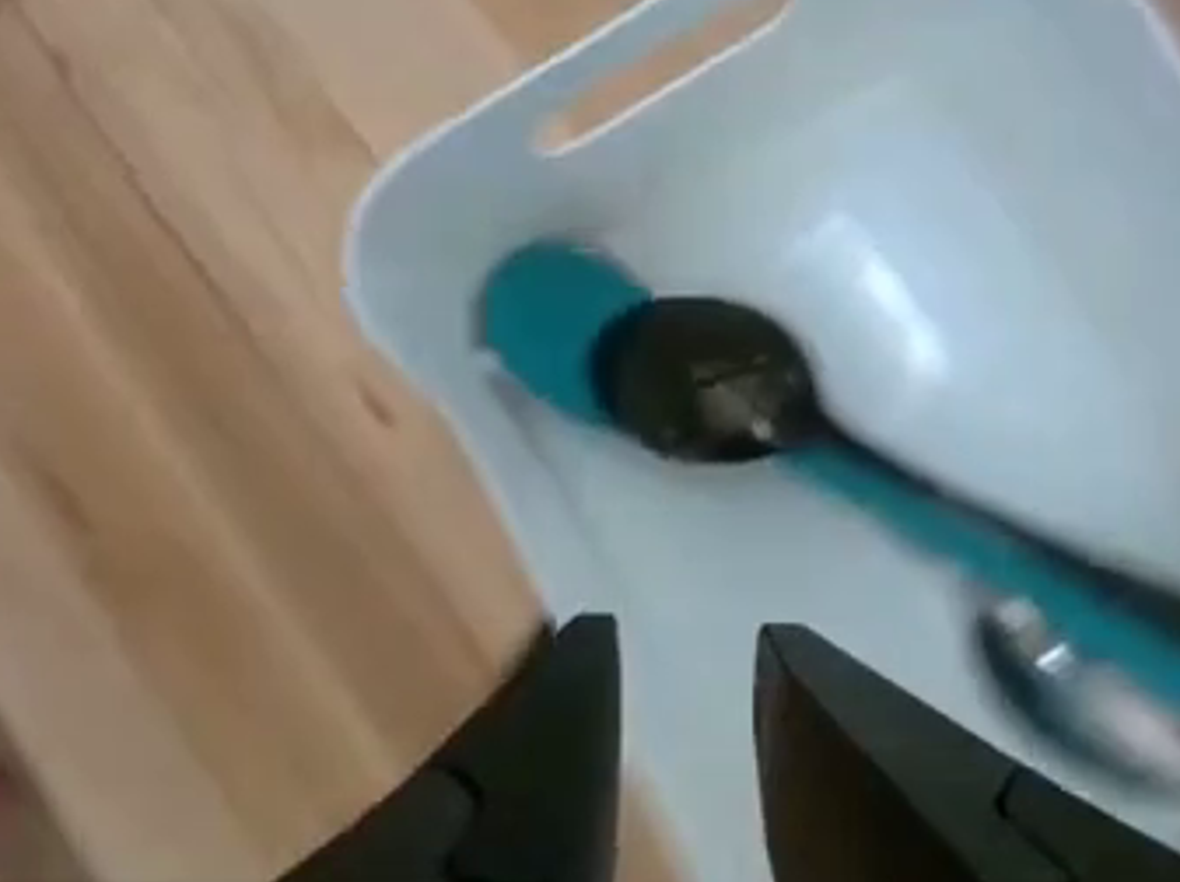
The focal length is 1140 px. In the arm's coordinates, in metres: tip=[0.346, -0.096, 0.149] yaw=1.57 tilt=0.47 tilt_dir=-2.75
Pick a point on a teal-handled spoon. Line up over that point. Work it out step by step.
Teal-handled spoon: pixel (870, 505)
Spot straight below the gripper: (762, 608)
Offset right in the picture ~ 0.024 m
Offset up in the picture ~ 0.023 m
Picture right, in the arm's axes = (cos(yaw), sin(yaw)) = (cos(1.57), sin(1.57)) = (0.001, 1.000)
Picture up, in the arm's axes = (-sin(yaw), cos(yaw)) = (-1.000, 0.001)
Move = offset right * picture right + offset up * picture up = 0.024 * (0.001, 1.000) + 0.023 * (-1.000, 0.001) = (-0.023, 0.024) m
New position = tip + move = (0.346, -0.096) + (-0.023, 0.024) = (0.323, -0.072) m
Distance to move = sqrt((-0.023)**2 + 0.024**2) = 0.033 m
Lined up before moving (within 0.02 m)? 0.033 >= 0.02, so no
